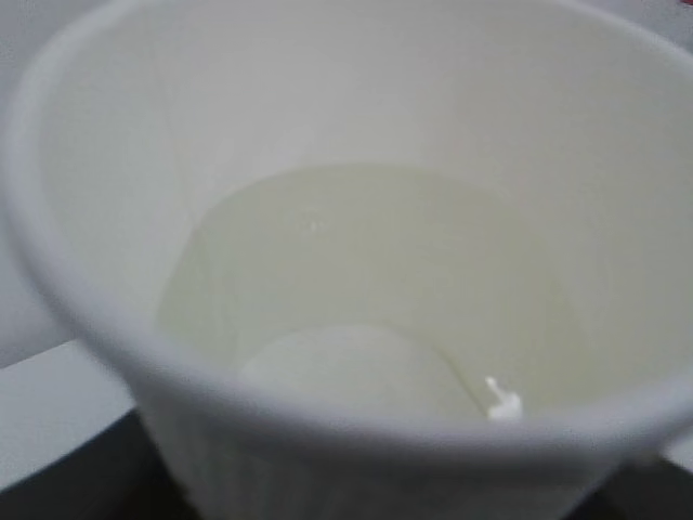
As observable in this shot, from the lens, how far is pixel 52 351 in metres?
0.35

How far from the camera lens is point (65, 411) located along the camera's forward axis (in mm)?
307

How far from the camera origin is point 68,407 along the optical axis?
309 millimetres

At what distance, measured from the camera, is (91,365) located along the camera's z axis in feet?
1.10

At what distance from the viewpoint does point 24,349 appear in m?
0.36
